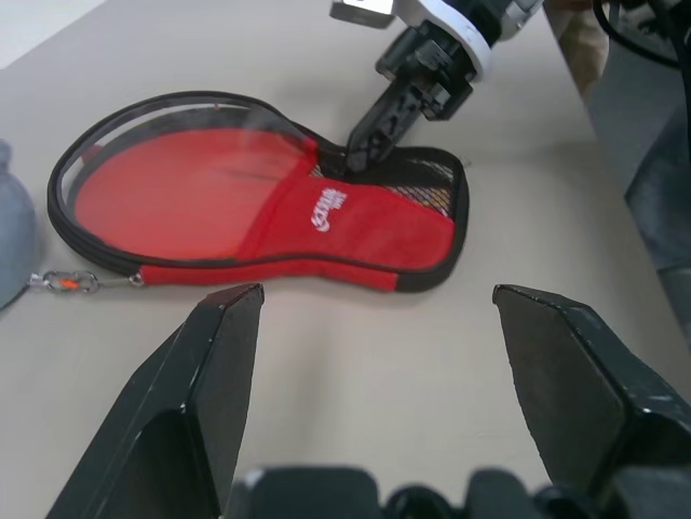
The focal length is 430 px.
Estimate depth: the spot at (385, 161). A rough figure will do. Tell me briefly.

Estimated at 301 mm.

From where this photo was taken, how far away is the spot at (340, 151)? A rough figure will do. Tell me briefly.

Close to 303 mm.

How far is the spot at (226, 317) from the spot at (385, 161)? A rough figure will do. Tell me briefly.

244 mm

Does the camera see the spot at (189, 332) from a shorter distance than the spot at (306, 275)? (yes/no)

yes

